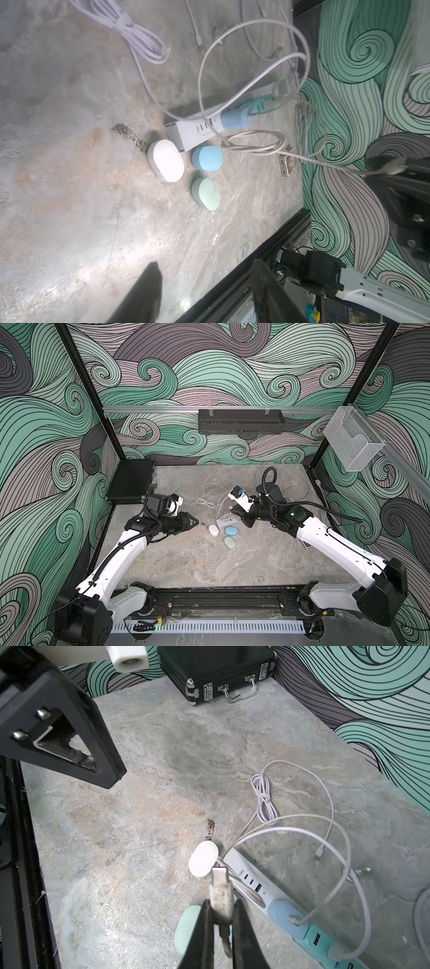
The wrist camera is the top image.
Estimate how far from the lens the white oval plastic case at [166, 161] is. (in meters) 0.247 m from the camera.
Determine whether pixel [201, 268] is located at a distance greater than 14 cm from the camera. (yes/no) Yes
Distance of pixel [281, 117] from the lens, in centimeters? Roughly 57.6 cm.
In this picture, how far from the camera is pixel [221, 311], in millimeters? Somewhere near 353 mm.
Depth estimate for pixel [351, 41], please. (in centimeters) Its depth is about 62.7 cm.
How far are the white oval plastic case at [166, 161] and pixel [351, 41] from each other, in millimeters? Just about 738 mm.
